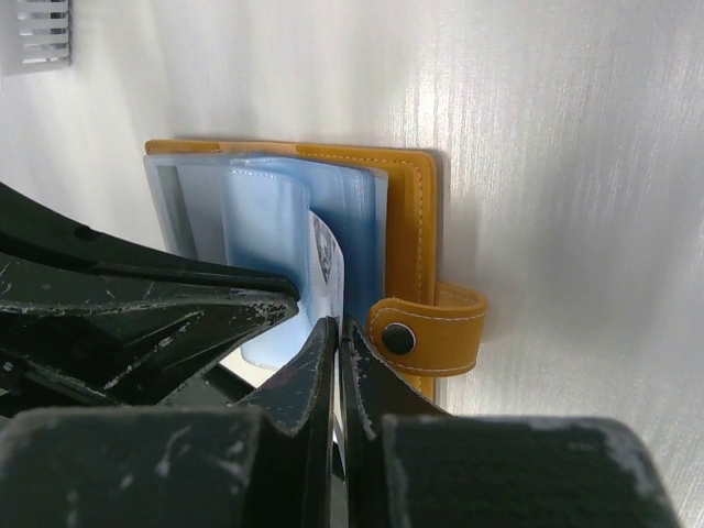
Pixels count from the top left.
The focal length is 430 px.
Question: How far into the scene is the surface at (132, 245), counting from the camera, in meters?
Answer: 0.16 meters

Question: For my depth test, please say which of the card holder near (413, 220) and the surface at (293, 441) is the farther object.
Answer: the card holder near (413, 220)

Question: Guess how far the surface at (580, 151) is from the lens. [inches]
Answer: 4 inches

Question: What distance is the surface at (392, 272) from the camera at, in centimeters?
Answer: 14 centimeters

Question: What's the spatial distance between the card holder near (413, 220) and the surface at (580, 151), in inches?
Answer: 2 inches

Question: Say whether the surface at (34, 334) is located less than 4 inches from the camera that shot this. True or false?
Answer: false

